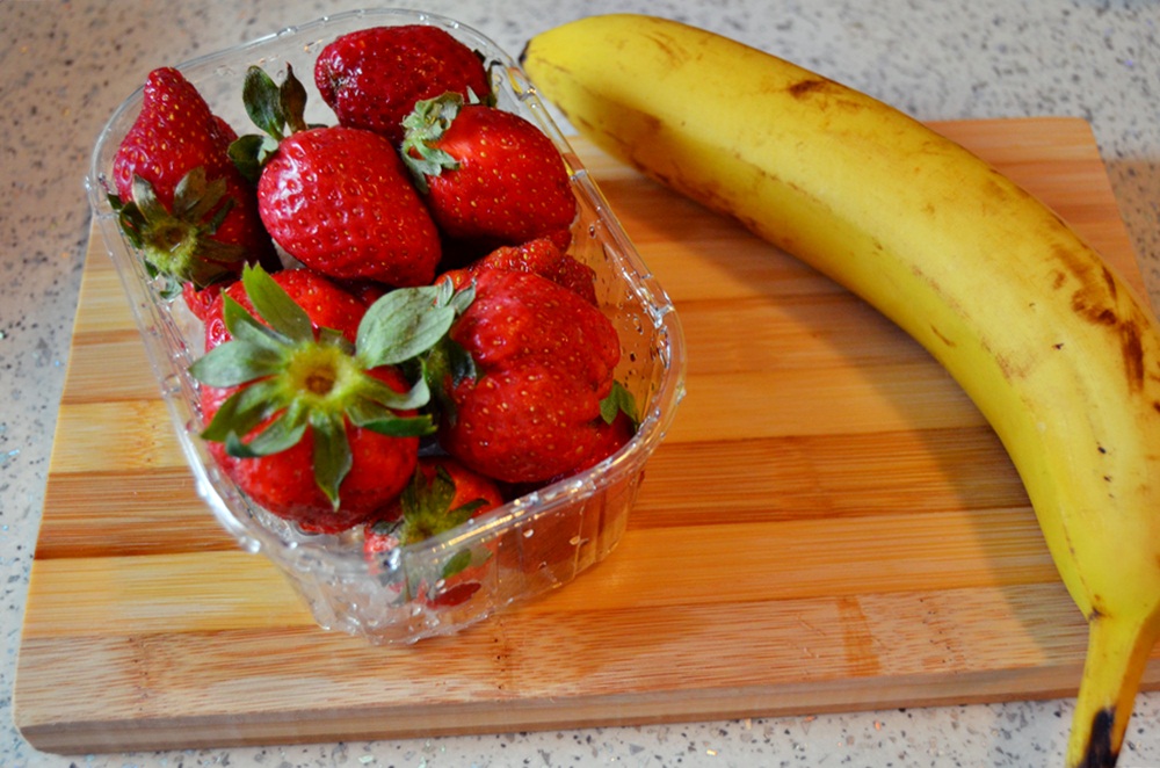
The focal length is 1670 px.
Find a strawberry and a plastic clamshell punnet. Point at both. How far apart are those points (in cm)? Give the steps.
Strawberry: pixel (316, 393), depth ≈ 36.4 cm
Plastic clamshell punnet: pixel (490, 538), depth ≈ 39.4 cm
Difference in the image plane ≈ 5.0 cm
Depth difference = 39.4 - 36.4 = 3.0 cm
Straight-line distance = sqrt(difference in the image plane^2 + depth difference^2) = sqrt(5.0^2 + 3.0^2) = 5.8 cm
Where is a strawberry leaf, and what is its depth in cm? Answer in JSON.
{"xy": [331, 454], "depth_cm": 36.2}
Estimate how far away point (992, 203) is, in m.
0.469
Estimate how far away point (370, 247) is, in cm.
40.6
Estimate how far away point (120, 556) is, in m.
0.450
